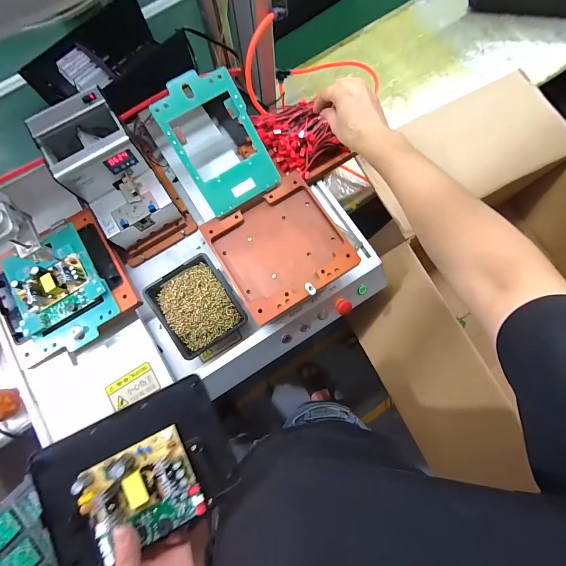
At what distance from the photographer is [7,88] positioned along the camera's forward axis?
813 mm

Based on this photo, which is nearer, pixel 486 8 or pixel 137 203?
pixel 137 203

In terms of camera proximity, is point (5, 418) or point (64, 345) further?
point (5, 418)

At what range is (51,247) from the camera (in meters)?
0.486

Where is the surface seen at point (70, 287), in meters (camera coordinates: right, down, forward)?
(-0.335, 0.007, 0.468)

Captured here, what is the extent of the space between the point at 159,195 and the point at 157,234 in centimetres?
7.9

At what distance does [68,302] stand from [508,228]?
1.967 ft

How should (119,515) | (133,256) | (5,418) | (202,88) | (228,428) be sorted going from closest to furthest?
1. (119,515)
2. (202,88)
3. (133,256)
4. (5,418)
5. (228,428)

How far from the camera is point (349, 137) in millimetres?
430

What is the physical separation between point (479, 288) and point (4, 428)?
910 mm

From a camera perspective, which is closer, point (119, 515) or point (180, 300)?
point (119, 515)

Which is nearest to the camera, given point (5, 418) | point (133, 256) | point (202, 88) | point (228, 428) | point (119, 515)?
point (119, 515)

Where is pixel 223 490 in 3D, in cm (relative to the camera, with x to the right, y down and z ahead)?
(-6.4, 22.2, 31.6)

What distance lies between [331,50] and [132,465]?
104.0cm

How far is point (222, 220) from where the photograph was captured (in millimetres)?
504

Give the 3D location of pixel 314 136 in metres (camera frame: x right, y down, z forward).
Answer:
(0.059, -0.271, 0.546)

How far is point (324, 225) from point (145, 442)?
395 millimetres

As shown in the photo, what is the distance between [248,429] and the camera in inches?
49.43

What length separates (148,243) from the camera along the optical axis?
21.49 inches

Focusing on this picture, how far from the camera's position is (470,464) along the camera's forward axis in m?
0.510

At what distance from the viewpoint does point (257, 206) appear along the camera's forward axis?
519 mm

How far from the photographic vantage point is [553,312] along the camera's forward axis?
0.244m

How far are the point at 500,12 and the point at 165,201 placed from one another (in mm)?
1095
